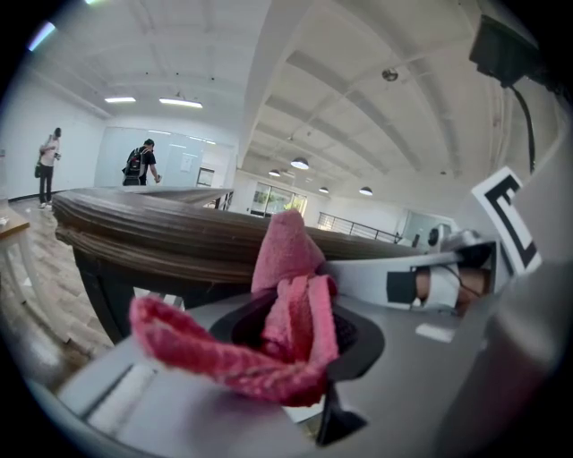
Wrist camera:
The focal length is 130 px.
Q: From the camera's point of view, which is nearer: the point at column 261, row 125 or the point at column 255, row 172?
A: the point at column 261, row 125
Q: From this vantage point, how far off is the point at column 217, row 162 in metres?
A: 5.28 meters
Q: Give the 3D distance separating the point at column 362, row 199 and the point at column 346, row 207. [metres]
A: 1.06 meters
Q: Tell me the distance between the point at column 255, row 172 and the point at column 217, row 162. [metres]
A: 2.03 meters
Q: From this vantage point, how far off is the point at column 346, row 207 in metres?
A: 6.83 meters
